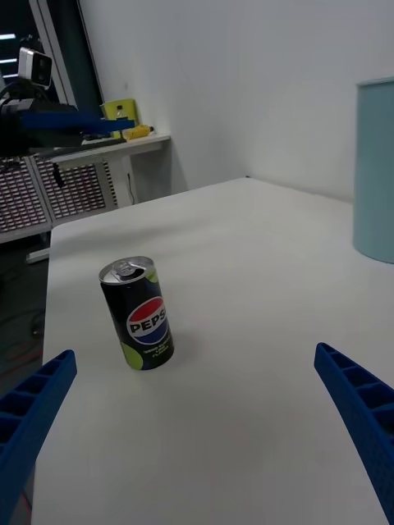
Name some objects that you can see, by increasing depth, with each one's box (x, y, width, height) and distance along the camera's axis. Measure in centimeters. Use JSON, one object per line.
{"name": "black pepsi can", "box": [99, 257, 75, 113], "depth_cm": 27.7}
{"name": "light blue cylindrical container", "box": [354, 78, 40, 185], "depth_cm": 41.9}
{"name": "yellow object", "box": [123, 125, 30, 15], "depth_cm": 180.8}
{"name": "yellow object", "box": [101, 98, 38, 40], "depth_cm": 206.7}

